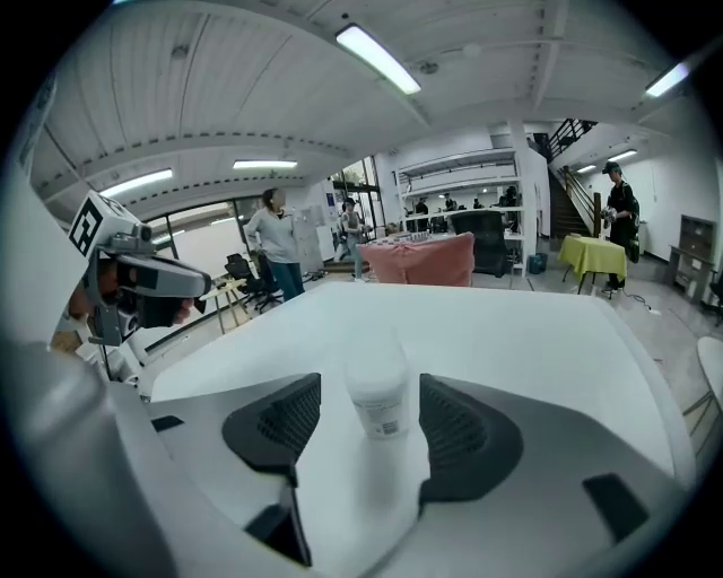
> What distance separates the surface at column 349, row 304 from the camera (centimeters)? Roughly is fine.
41
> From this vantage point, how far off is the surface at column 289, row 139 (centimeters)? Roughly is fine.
236
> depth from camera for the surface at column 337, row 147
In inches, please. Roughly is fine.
123
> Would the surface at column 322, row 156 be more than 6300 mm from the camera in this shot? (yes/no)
No.
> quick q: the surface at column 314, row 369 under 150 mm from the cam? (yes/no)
No.
